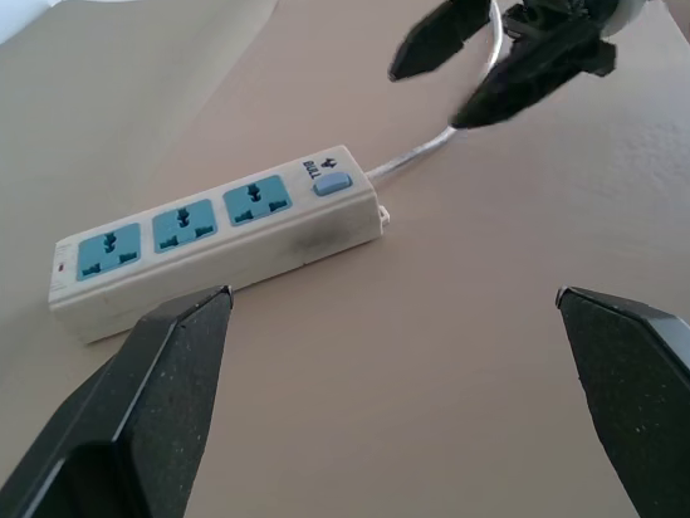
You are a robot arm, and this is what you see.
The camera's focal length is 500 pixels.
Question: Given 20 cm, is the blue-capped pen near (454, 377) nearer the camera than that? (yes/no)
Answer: no blue-capped pen visible

